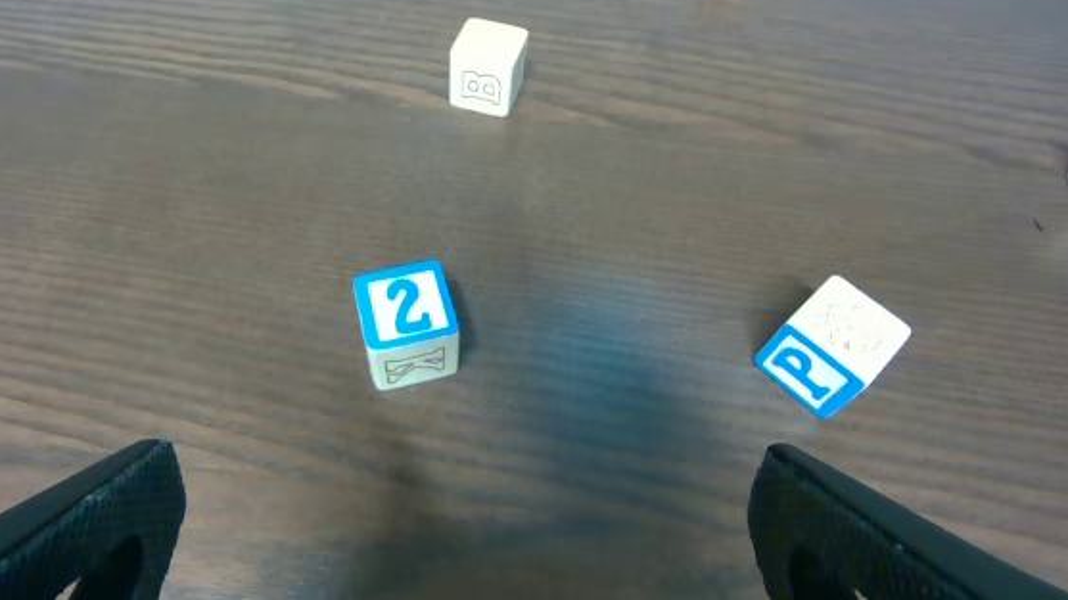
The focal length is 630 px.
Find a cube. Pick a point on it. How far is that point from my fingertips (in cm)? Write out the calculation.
Where the fingertips would meet: pixel (454, 476), depth: about 9.5 cm
Cube: pixel (836, 342), depth: about 19.9 cm
Ahead = object depth - fingertip depth = 19.9 - 9.5 = 10.4 cm
Right of the fingertips: about 12.2 cm
Down from the fingertips: about -0.6 cm
Total distance = sqrt(ahead^2 + right^2 + down^2) = sqrt(10.4^2 + 12.2^2 + (-0.6)^2) = 16.0 cm
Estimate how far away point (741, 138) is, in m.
0.30
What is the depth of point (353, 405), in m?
0.21
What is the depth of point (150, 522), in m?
0.09
